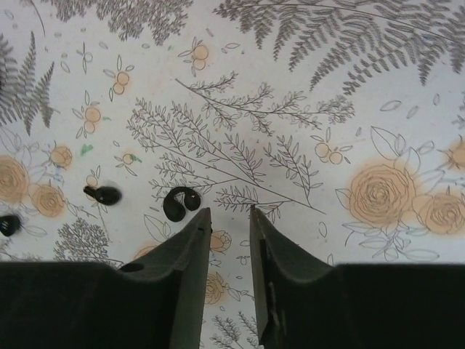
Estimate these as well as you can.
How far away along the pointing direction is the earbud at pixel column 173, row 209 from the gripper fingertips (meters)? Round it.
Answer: 0.03 meters
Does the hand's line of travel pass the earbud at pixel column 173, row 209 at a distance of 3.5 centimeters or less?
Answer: Nope
